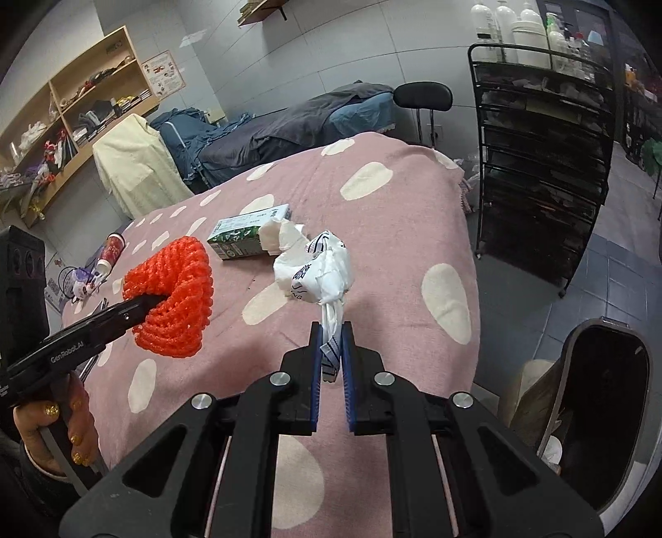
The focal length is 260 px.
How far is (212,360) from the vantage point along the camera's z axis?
8.09 inches

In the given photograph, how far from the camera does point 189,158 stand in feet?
5.708

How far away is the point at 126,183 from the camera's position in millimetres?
1135

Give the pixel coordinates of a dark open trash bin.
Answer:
[608,397]

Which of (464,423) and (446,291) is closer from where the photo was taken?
(464,423)

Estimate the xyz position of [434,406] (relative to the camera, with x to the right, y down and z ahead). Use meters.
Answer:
(0.034, 0.046, 0.071)

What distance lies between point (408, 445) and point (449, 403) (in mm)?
23

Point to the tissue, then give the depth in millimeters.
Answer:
(281, 236), 222 millimeters

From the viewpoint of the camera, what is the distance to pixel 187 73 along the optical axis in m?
1.903

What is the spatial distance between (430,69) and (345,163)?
0.999 metres

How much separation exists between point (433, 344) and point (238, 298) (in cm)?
21.8

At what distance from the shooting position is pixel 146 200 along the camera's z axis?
1261 millimetres

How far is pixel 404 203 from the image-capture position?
0.258 m

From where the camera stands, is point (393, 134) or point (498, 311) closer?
point (498, 311)

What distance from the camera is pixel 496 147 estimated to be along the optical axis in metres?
0.666

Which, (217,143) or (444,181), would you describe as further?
(217,143)

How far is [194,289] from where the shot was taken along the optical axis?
0.132m

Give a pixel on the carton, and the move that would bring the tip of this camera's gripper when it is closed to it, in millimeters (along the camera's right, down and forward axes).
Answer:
[245, 237], offset (-110, -74, 174)

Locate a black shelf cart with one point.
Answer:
(541,153)

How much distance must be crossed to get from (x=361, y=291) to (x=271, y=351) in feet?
0.281

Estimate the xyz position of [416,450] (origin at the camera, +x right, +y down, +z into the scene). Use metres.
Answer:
(0.021, 0.046, 0.049)

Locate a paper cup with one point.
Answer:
(111,250)
